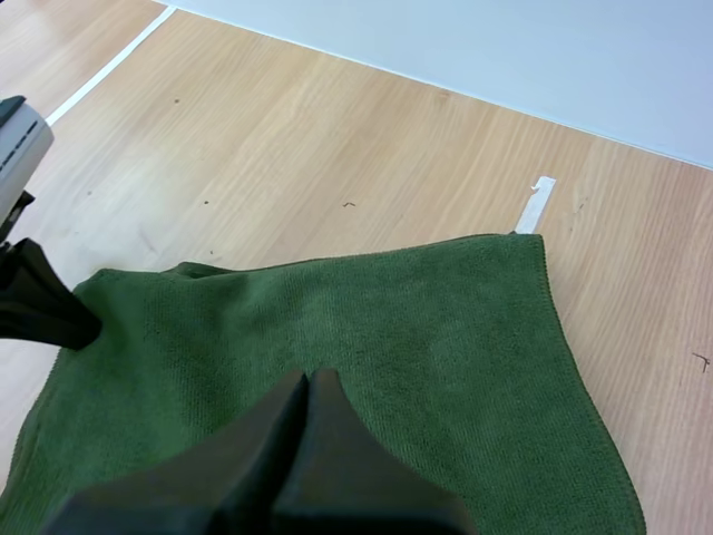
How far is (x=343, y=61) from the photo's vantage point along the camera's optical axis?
414 millimetres

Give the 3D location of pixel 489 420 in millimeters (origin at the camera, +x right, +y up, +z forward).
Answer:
(74, -86, 248)

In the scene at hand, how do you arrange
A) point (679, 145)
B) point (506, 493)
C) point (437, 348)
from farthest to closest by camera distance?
point (679, 145) > point (437, 348) > point (506, 493)

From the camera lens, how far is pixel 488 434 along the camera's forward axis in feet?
0.805

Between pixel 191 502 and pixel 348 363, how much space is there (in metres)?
0.222

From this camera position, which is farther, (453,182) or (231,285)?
(453,182)

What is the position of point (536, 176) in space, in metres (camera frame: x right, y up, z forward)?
(0.136, 0.074, 0.334)

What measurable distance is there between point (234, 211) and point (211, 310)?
9.2 centimetres

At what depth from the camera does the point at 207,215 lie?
347 millimetres

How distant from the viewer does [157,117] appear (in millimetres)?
404

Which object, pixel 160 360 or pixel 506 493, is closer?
pixel 506 493

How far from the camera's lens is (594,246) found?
303 mm

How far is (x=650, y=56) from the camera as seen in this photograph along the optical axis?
14.78 inches

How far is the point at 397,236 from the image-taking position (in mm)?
322

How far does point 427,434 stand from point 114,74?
1.503ft

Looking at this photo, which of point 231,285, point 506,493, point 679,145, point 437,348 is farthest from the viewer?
point 679,145

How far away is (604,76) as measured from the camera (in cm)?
37.0

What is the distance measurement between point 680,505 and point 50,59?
25.97 inches

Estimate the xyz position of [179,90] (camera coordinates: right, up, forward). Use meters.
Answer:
(-0.177, 0.176, 0.418)

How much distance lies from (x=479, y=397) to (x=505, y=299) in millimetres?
65

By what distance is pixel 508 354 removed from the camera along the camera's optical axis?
26.2 centimetres

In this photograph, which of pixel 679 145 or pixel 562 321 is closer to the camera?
pixel 562 321

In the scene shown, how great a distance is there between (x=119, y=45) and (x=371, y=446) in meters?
0.541
